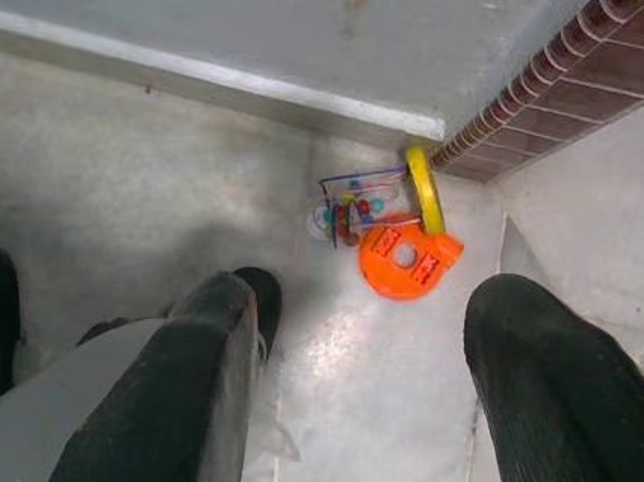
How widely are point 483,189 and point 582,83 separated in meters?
0.33

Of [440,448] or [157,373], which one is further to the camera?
[440,448]

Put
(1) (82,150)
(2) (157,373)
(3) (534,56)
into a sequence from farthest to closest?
(1) (82,150)
(3) (534,56)
(2) (157,373)

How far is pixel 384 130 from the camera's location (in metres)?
0.57

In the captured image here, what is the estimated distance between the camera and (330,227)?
627mm

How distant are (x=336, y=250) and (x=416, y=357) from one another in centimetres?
13.8

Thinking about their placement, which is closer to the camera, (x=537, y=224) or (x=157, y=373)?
(x=157, y=373)

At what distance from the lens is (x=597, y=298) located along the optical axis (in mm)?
643

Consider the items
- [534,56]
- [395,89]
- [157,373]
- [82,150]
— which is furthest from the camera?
[82,150]

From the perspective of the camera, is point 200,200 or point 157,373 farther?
point 200,200

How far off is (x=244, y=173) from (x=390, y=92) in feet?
0.64

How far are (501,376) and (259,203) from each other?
21.72 inches

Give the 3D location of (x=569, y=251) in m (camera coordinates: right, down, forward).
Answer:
(0.255, 0.011, 0.643)

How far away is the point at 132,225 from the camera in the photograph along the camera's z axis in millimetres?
626

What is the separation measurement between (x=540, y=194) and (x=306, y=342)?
0.937 ft

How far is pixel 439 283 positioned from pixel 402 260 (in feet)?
0.15

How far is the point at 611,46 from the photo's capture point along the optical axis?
26.3 centimetres

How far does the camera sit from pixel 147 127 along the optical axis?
0.62 metres

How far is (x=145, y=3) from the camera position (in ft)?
1.37

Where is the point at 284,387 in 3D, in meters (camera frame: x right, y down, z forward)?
(-0.039, 0.151, 0.628)

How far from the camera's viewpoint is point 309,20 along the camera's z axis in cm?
38.5

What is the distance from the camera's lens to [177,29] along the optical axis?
45.3 cm

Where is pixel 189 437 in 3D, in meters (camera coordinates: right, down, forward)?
(-0.013, 0.020, 0.061)
